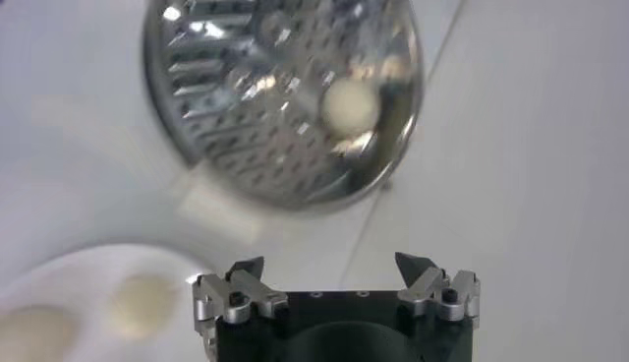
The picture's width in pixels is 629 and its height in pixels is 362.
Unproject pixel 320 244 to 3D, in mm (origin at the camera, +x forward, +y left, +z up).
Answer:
(592, -7, -104)

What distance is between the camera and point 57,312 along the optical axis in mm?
398

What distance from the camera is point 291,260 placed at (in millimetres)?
564

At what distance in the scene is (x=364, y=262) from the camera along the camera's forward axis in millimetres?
598

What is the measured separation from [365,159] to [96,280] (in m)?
0.379

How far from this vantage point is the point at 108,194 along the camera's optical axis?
0.420 metres

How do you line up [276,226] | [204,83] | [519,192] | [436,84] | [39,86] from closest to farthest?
[204,83] < [39,86] < [519,192] < [276,226] < [436,84]

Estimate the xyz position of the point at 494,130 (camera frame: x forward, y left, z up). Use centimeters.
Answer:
(52.8, -29.2, 9.3)

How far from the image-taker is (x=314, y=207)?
0.382m

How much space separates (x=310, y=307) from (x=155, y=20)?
0.296 m

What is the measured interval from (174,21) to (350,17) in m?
0.200

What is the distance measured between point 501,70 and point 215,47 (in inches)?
19.89

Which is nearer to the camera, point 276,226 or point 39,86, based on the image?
point 39,86

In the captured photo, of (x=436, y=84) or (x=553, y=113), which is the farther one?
(x=436, y=84)

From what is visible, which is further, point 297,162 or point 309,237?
point 309,237

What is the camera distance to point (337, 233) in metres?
0.608

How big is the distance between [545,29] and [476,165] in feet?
0.904

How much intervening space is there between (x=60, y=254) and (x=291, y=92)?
34.8cm

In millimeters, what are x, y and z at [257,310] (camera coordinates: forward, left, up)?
(152, 28, -58)

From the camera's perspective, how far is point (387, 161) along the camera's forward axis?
385mm

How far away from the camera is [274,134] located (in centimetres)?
37.7

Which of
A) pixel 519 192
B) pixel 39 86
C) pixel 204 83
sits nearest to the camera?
pixel 204 83

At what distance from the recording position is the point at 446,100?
643 mm
